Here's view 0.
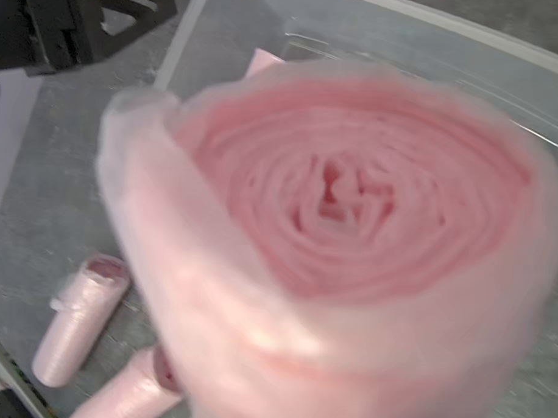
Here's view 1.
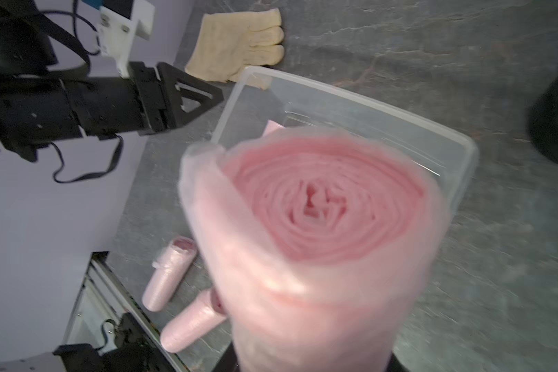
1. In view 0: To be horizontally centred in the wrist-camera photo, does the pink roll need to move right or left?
right
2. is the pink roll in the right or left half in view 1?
left
